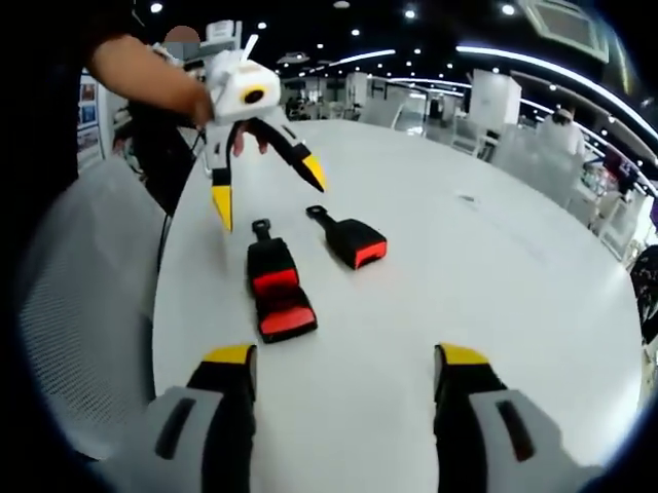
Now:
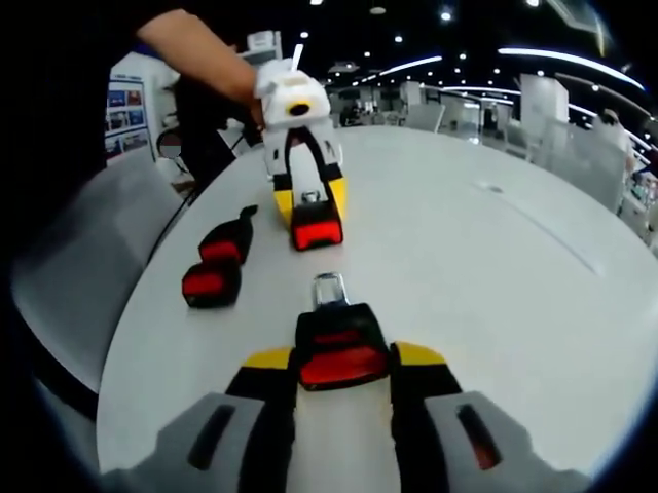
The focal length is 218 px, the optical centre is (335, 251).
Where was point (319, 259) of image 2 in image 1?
[361, 272]
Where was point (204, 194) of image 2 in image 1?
[180, 202]
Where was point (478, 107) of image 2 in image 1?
[424, 97]
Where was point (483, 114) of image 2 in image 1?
[429, 104]
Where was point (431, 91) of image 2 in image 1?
[378, 82]
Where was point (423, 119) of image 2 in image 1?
[379, 114]
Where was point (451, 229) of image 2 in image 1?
[444, 237]
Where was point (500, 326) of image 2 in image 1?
[494, 306]
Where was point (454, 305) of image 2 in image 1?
[465, 296]
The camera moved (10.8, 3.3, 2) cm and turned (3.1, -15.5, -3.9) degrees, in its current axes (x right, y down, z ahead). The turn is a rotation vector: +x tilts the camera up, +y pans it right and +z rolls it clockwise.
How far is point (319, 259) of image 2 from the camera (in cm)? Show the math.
In image 1: (361, 272)
Lens distortion: small
Without the rotation = (361, 272) rotated by (-3.1, 15.5, 3.9) degrees = (423, 290)
Parallax in x = 423 - 319 = 104 px
Pixels from centre = 423 - 335 = 88 px
Depth = (focal length * move right - pixels from centre * move ahead) / parallax = (218 * 10.8 - 88 * 2) / 104 = (2354.4 - 176) / 104 = 2178.4 / 104 = 20.9 cm
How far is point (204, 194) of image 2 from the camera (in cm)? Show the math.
In image 1: (180, 202)
Lens distortion: too large to triangulate
Estimated depth ≈ 46.4 cm
